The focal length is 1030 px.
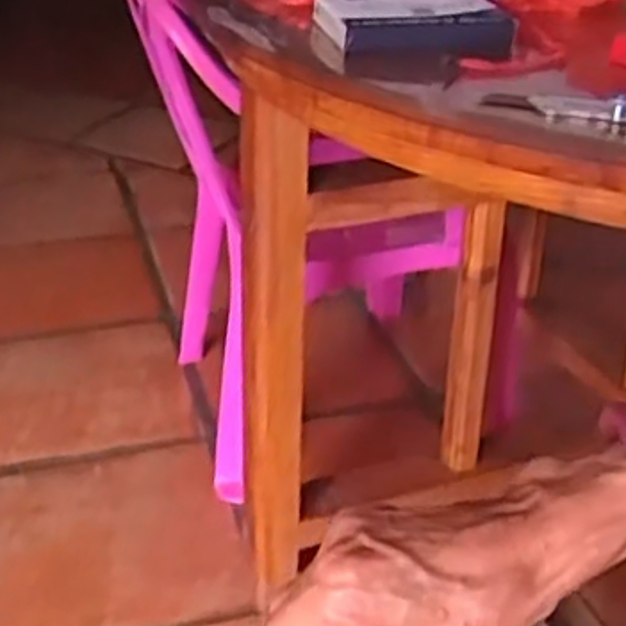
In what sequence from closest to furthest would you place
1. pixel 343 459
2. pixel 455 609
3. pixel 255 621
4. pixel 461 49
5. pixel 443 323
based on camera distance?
pixel 455 609 < pixel 461 49 < pixel 255 621 < pixel 343 459 < pixel 443 323

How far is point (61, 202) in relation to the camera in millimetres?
2097

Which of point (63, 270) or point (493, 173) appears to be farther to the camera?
point (63, 270)

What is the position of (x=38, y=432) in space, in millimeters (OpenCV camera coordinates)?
(-361, 156, 1379)

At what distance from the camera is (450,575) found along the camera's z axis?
401mm

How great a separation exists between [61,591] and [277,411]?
0.33m

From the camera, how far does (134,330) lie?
5.185 feet

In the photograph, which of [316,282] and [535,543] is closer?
[535,543]

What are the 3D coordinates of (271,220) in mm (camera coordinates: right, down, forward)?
(-36, -82, 901)

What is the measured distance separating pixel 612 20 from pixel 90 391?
88.9 cm

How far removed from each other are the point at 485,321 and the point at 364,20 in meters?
0.42

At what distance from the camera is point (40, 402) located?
4.727 feet

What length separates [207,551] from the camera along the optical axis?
1176 mm

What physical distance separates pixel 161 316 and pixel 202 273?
0.804 feet

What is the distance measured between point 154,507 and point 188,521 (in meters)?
0.05

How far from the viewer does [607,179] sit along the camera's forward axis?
0.59 metres

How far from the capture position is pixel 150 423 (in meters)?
1.38

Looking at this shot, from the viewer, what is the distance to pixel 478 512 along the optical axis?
422 mm

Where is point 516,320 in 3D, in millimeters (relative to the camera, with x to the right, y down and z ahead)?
(277, 9, 1404)

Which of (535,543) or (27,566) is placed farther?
(27,566)

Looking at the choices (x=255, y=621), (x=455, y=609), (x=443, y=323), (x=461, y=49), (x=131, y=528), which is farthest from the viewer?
(x=443, y=323)

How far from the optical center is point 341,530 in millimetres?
423

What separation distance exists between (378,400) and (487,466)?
37.6cm
